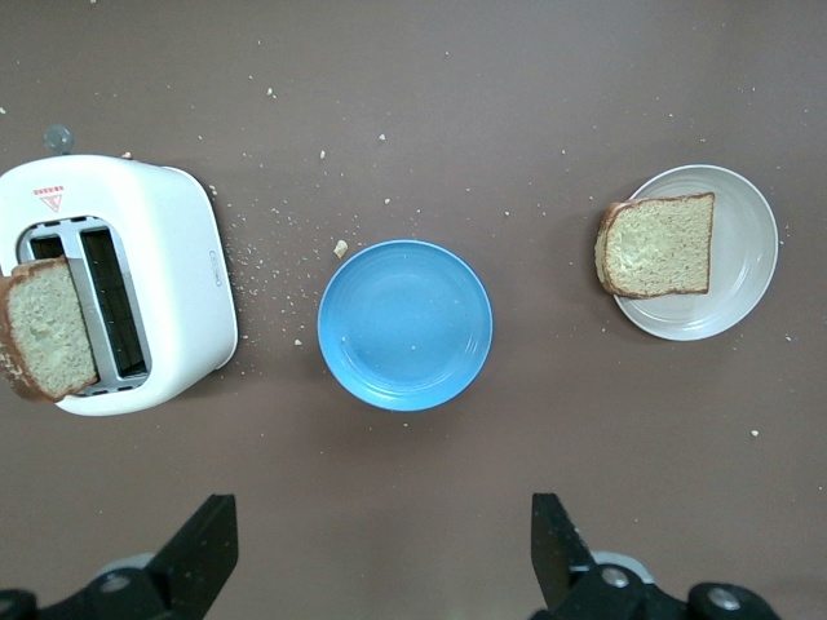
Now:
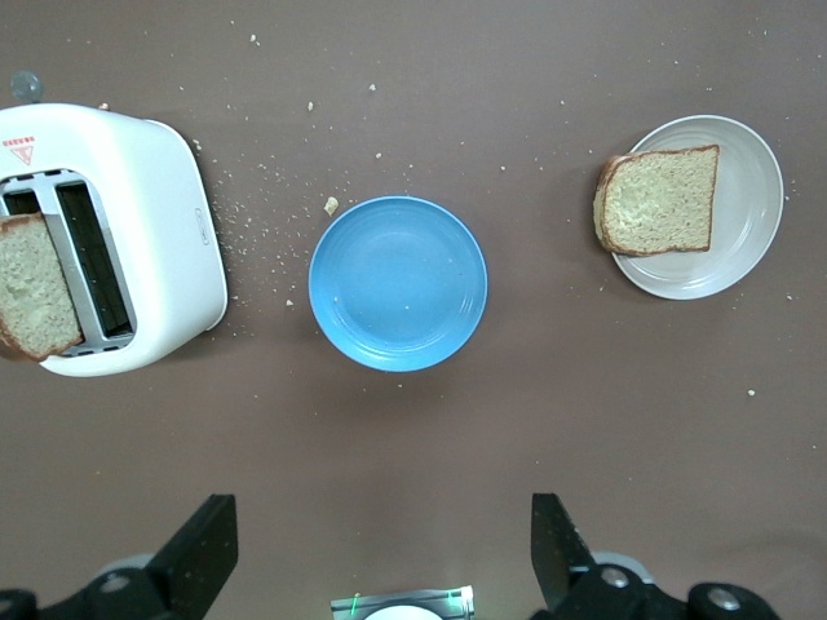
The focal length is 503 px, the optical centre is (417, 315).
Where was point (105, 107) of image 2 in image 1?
[128, 156]
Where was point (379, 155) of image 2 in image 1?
[388, 201]
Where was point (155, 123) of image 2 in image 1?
[174, 170]
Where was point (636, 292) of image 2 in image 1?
[638, 333]
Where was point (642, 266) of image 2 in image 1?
[644, 308]
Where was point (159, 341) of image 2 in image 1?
[172, 381]
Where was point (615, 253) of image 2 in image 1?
[617, 295]
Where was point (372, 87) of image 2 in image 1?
[382, 137]
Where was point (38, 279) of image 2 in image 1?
[59, 321]
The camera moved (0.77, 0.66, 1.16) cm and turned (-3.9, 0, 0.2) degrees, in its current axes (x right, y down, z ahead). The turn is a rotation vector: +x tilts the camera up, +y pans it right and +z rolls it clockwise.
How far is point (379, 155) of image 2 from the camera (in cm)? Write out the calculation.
Match in image 1: (388, 201)
Lens distortion: small
Without the rotation = (388, 201) rotated by (3.9, 0, -0.2) degrees = (387, 164)
Disparity in y = 164 - 155 = 9 px, too small to triangulate
Estimated depth ~ 54.5 cm
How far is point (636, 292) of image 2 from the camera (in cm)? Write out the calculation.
Match in image 1: (638, 333)
Lens distortion: small
Without the rotation = (638, 333) rotated by (3.9, 0, -0.2) degrees = (638, 298)
Disparity in y = 298 - 292 = 6 px, too small to triangulate
Estimated depth ~ 59.0 cm
